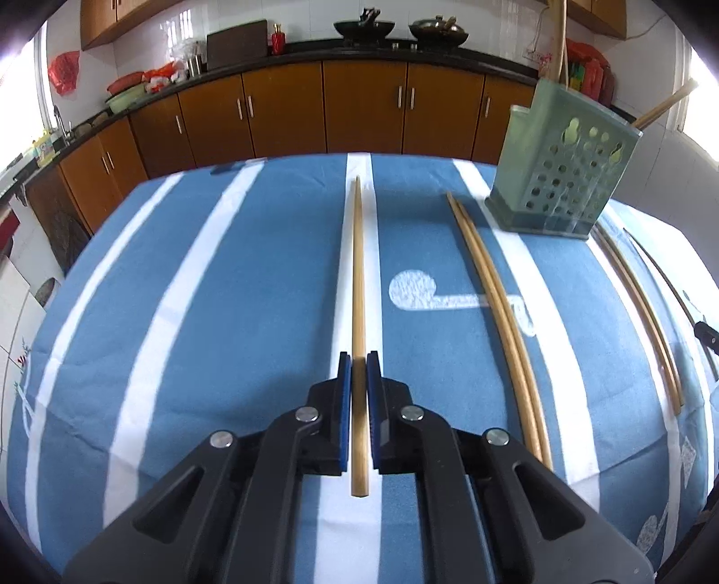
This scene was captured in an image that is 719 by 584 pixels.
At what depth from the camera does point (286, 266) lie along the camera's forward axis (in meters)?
0.186

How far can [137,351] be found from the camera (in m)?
0.137

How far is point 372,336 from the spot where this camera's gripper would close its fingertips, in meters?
0.025

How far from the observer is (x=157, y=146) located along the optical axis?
106.6cm

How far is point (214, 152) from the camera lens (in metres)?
1.166

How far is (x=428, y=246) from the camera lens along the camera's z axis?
200mm

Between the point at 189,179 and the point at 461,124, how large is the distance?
126.7cm

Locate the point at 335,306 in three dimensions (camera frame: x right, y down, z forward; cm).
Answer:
(-1.4, 0.8, 16.4)

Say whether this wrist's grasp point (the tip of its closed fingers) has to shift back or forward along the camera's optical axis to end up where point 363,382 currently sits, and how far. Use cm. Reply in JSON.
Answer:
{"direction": "back", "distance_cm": 1.9}

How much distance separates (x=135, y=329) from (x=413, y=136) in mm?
1346

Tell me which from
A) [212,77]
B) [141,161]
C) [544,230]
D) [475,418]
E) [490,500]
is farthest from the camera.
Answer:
[141,161]

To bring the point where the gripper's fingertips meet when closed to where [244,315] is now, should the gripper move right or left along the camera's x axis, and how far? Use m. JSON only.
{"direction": "left", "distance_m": 0.070}

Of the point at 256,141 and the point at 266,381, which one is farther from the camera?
the point at 256,141

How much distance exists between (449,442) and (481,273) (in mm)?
141

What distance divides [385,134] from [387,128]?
0.033 metres

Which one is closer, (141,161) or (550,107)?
(550,107)

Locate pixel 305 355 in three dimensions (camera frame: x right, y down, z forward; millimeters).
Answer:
(-29, 33, 143)

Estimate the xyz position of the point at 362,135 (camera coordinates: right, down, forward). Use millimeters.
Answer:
(20, -749, 1164)

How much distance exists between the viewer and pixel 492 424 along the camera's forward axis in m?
0.117

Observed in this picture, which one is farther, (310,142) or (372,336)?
(310,142)

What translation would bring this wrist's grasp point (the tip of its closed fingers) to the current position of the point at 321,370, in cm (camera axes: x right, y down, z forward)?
(-1.9, 0.5, 0.7)

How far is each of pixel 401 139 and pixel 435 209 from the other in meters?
1.164

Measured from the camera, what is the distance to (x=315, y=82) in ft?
3.102

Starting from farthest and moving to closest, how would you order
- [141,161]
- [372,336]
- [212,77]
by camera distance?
1. [141,161]
2. [212,77]
3. [372,336]

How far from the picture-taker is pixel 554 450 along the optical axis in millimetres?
102

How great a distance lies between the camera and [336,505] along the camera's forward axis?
9.4 cm

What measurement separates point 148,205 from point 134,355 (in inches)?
8.78
